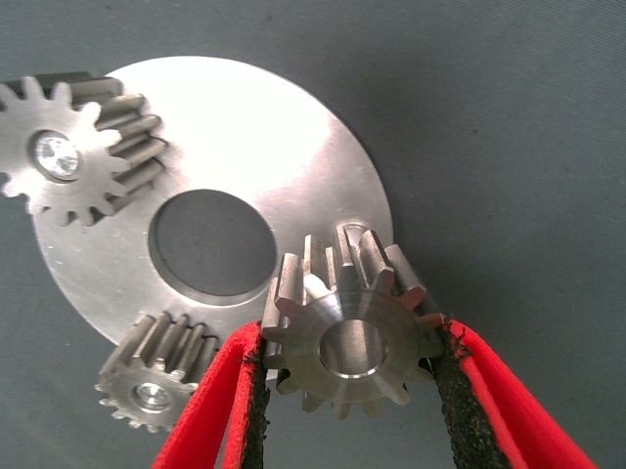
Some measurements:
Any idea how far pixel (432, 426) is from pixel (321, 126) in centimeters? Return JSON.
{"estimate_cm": 16.1}

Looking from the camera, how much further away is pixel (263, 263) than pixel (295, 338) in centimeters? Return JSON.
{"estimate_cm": 7.0}

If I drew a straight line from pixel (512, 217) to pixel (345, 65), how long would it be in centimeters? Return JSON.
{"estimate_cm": 8.3}

